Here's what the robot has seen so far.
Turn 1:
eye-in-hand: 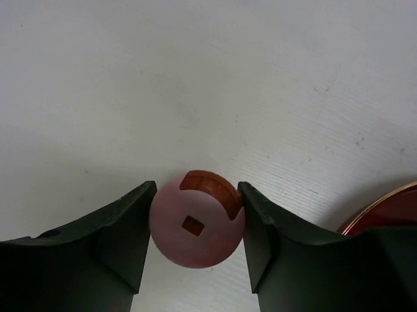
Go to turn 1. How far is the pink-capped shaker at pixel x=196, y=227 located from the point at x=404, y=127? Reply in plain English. The distance is about 9.7 inches.
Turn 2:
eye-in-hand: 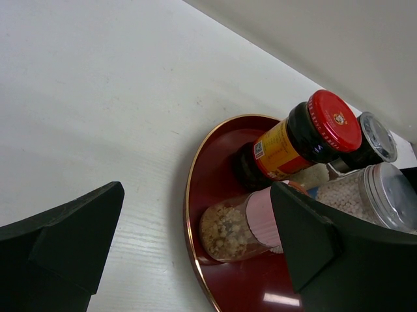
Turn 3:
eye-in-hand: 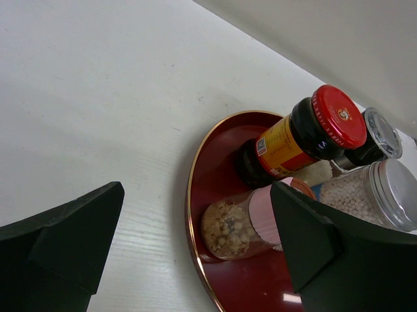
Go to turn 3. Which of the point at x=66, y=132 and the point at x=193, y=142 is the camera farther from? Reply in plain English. The point at x=193, y=142 is the farther one.
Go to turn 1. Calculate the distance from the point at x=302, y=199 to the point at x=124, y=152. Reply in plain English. I get 6.6 inches.
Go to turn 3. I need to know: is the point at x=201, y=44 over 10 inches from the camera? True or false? True.
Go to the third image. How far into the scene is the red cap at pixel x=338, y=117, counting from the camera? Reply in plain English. I'd estimate 8.8 inches.
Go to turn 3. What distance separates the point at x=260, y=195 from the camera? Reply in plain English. Roughly 7.9 inches from the viewpoint.
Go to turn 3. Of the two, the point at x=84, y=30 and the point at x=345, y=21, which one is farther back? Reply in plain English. The more distant is the point at x=345, y=21.
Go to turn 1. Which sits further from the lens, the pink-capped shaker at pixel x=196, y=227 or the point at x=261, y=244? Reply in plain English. Farther: the pink-capped shaker at pixel x=196, y=227
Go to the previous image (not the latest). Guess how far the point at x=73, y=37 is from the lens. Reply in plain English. 11.5 inches or so.
